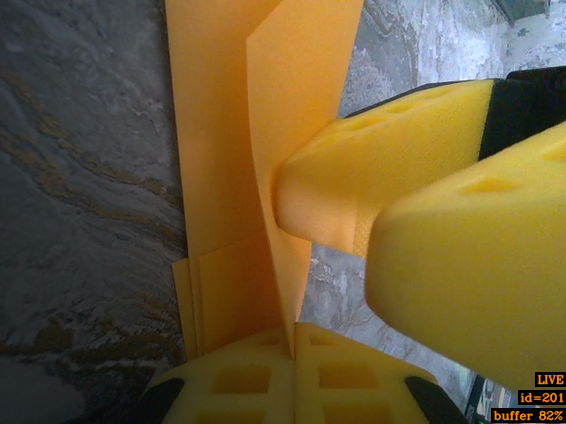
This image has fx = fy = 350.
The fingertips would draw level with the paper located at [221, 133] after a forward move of 0.8 cm.
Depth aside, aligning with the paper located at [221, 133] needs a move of 1.6 cm to the left and 5.4 cm up.
